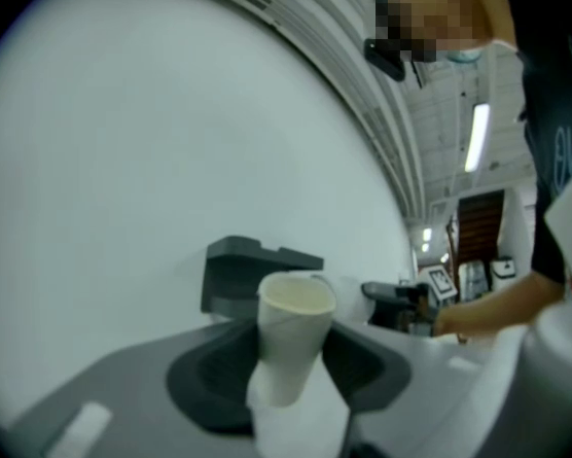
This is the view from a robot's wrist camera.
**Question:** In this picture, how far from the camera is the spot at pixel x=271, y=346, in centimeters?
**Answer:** 7.2 centimeters, roughly.

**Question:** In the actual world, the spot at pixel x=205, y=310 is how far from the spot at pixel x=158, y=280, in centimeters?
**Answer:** That's roughly 7.5 centimeters.

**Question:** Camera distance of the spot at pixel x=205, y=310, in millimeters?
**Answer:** The spot at pixel x=205, y=310 sits about 187 millimeters away.

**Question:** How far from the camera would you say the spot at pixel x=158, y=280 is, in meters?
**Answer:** That's 0.160 meters.

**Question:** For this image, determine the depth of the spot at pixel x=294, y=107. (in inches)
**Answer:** 20.4 inches from the camera.

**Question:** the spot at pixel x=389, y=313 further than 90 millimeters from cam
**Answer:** yes

